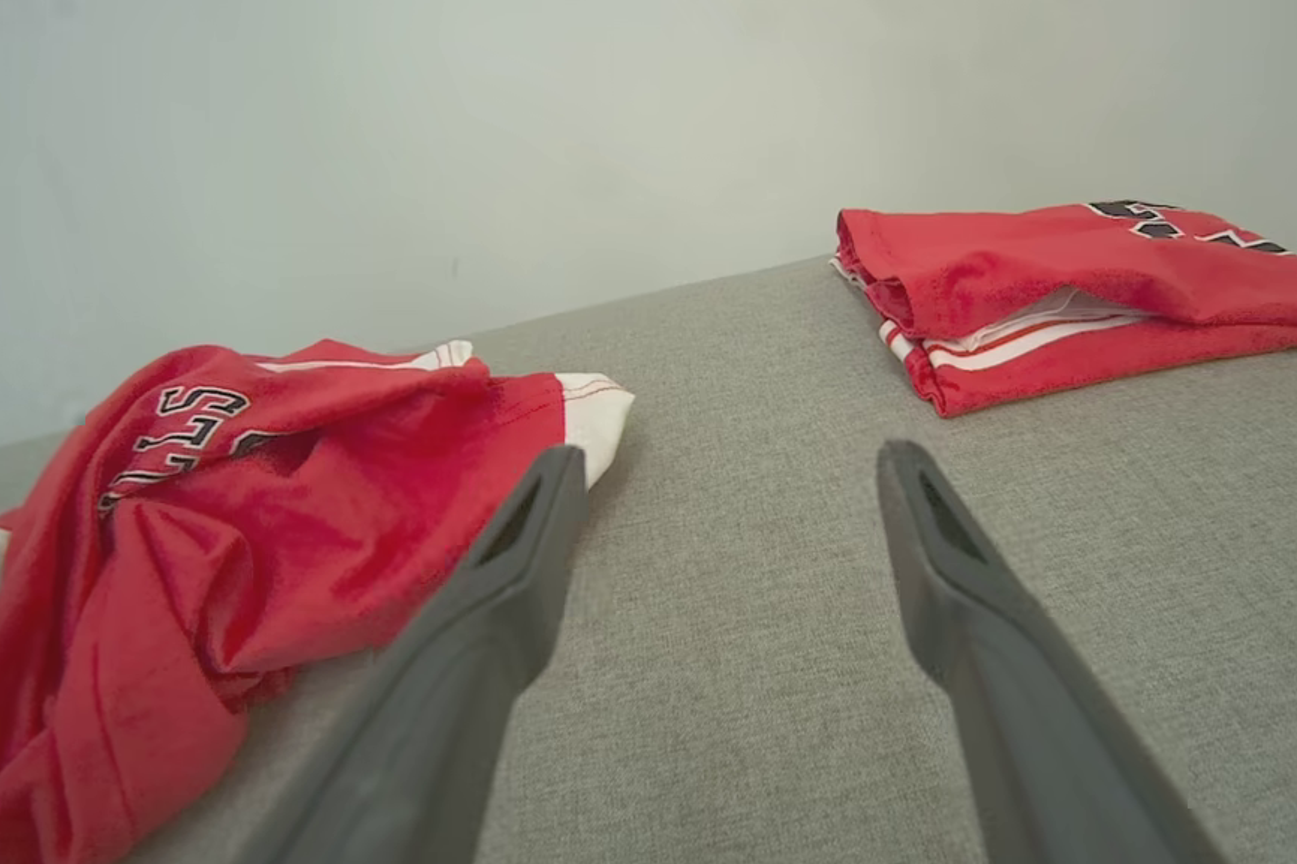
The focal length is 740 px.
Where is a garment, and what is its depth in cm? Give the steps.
Pixel: (267, 496)
Edges: (54, 457), (249, 703)
Size in the image = √((249 - 54)² + (703 - 457)²) = 314 px
Real size ≈ 8.8 cm
Depth = focal length × real size / size in the image = 740 × 8.8 / 314 = 20.7 cm
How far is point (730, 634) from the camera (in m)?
0.219
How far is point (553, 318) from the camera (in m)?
0.455
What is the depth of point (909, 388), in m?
0.313
